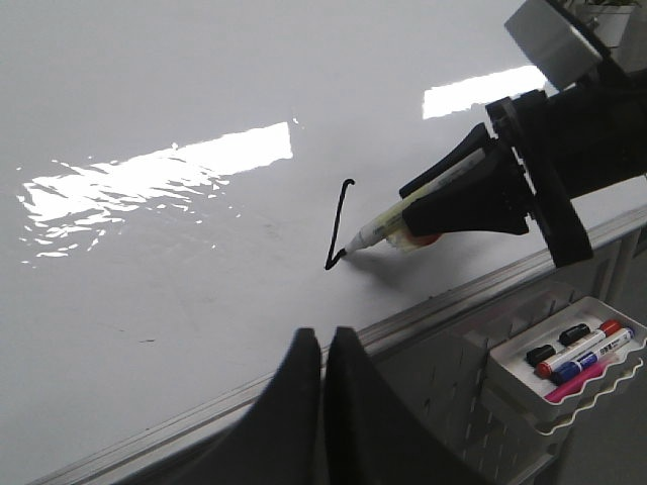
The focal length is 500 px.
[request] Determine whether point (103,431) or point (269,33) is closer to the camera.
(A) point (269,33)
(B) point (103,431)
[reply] (B)
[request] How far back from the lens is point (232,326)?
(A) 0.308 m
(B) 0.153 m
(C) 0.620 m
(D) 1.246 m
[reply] (A)
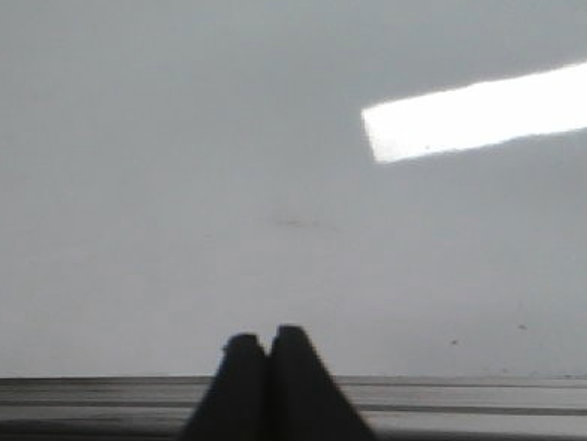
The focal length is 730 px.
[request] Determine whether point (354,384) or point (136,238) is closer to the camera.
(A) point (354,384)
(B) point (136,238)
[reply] (A)
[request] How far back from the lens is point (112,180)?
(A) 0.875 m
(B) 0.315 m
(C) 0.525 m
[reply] (B)
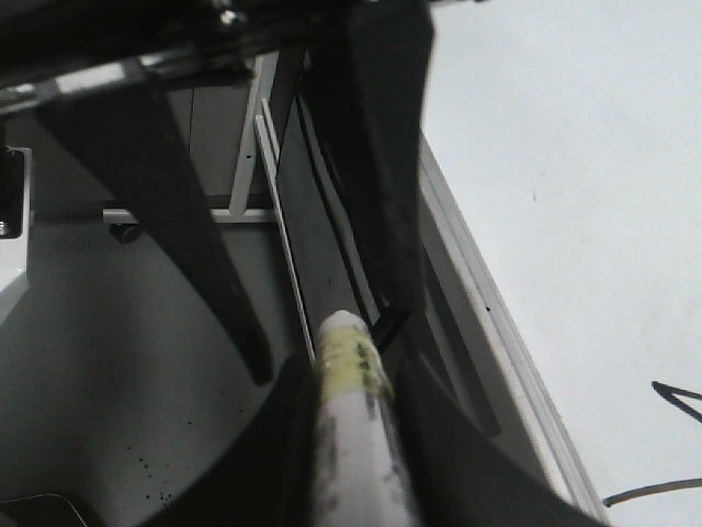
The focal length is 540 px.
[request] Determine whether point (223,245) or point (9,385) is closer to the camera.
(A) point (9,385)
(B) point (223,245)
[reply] (B)
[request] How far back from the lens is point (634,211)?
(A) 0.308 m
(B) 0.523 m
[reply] (A)
